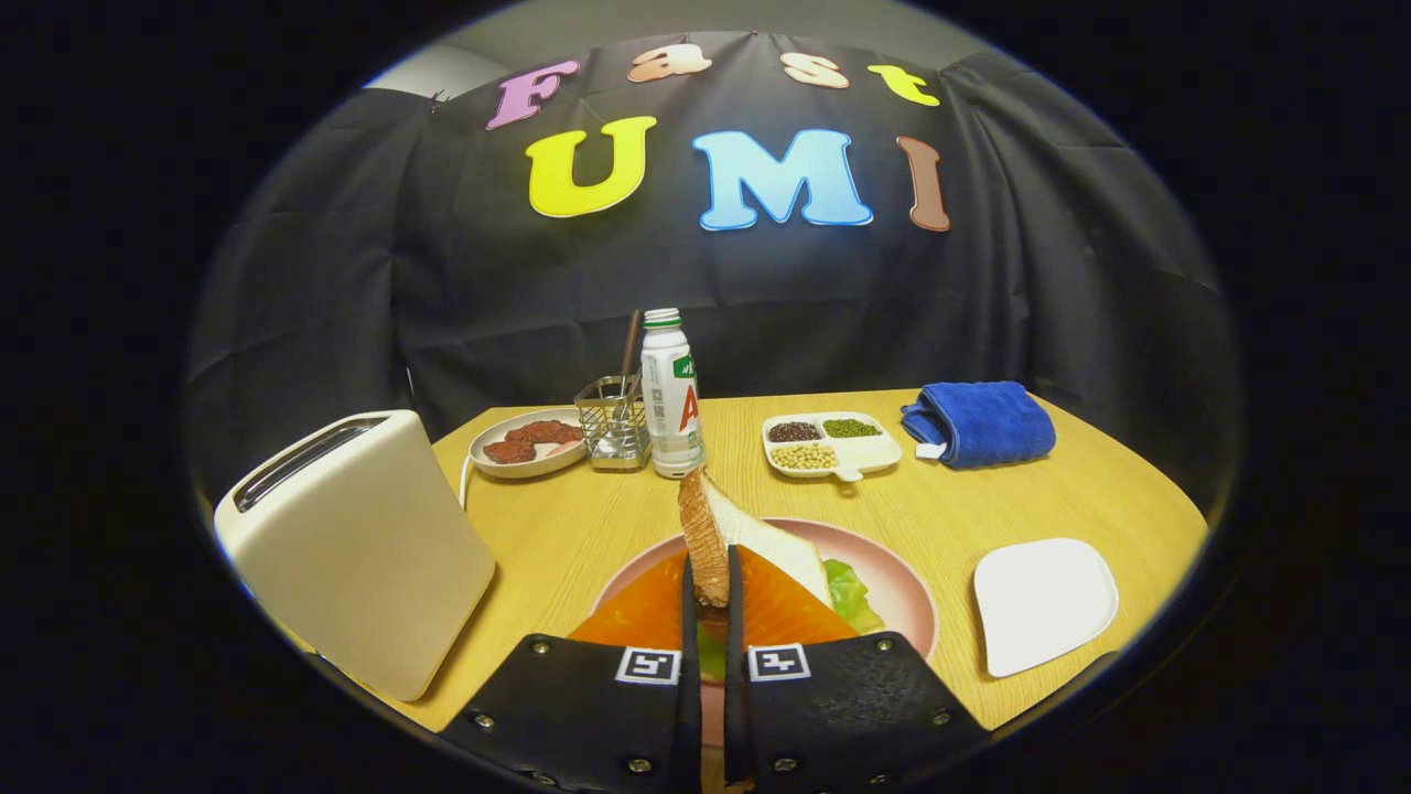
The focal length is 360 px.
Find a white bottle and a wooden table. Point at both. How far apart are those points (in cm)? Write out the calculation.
White bottle: at (670, 394), depth ≈ 38.0 cm
Wooden table: at (551, 530), depth ≈ 32.5 cm
Difference across the image ≈ 20.2 cm
Depth difference = 38.0 - 32.5 = 5.5 cm
Distance = √(difference across the image² + depth difference²) = √(20.2² + 5.5²) = 20.9 cm
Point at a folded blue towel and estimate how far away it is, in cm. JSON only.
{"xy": [980, 424], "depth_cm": 35.3}
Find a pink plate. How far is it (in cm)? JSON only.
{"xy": [898, 586], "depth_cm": 19.9}
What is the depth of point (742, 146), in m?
0.58
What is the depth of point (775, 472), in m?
0.42
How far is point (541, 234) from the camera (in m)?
0.65
